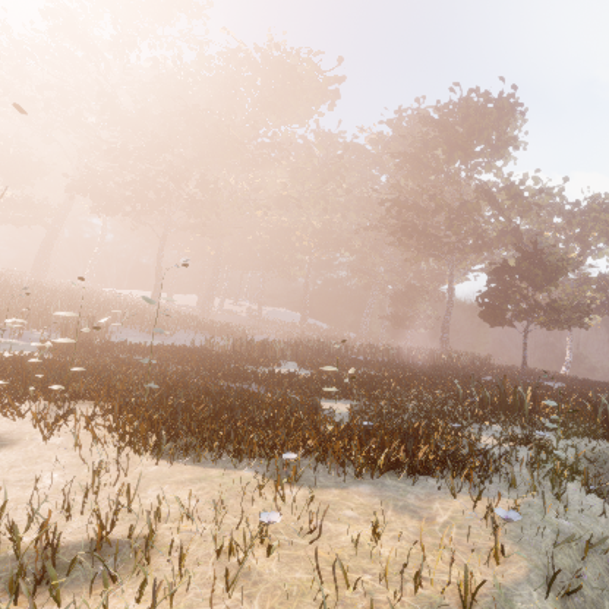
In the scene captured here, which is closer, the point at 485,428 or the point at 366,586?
the point at 366,586

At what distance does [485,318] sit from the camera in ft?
104

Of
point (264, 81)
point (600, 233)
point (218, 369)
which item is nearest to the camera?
point (218, 369)

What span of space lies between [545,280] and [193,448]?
1128 inches

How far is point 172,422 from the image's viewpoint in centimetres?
811

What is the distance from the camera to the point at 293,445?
778cm

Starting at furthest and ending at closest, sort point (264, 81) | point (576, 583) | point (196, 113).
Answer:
point (264, 81)
point (196, 113)
point (576, 583)

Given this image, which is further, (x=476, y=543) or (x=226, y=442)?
(x=226, y=442)

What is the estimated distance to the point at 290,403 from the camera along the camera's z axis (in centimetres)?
1027

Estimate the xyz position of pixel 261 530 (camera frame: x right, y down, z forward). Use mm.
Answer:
(-382, 2084, 4742)

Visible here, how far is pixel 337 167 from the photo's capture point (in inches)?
2097

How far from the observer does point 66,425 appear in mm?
7820

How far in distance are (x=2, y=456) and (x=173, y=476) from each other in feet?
7.58

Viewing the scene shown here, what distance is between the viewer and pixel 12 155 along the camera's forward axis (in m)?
45.6

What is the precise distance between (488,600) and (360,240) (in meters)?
61.3

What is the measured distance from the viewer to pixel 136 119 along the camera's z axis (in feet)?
148

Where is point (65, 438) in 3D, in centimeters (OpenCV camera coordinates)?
(-350, 191, 748)

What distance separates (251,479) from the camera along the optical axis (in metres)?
6.37

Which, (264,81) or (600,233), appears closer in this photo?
(600,233)

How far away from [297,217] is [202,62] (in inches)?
807

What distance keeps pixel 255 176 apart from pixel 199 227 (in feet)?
29.9

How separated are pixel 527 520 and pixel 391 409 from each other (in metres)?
5.30

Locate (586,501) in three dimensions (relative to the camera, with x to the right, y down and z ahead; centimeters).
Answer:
(381, 260, 642)
